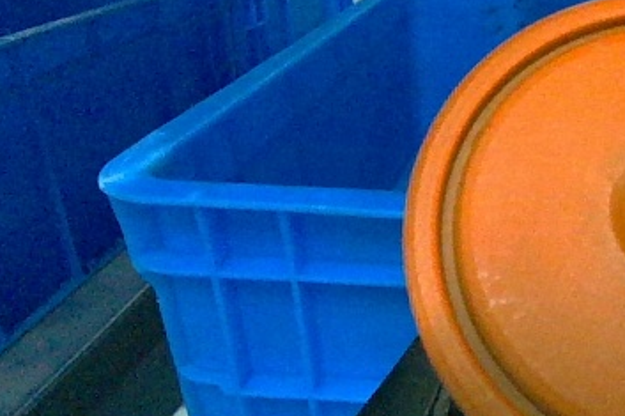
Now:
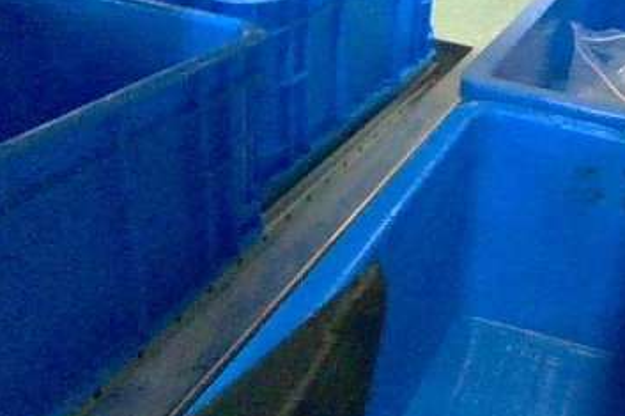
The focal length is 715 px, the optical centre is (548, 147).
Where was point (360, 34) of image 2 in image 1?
out of view
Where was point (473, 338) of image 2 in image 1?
hidden
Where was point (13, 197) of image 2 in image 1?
[104, 46]
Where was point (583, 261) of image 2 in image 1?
hidden
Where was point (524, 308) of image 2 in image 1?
hidden
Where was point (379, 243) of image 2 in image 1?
[356, 26]
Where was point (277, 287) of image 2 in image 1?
hidden
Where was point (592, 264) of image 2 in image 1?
hidden
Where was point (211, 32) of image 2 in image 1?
out of view
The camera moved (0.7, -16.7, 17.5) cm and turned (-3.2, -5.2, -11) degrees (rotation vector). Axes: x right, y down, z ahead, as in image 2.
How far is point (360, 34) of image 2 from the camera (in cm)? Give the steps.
In image 1: out of view, so can't triangulate
Depth ≈ 70.6 cm
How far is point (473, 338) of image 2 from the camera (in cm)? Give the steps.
In image 1: hidden, so can't triangulate
Depth ≈ 46.9 cm
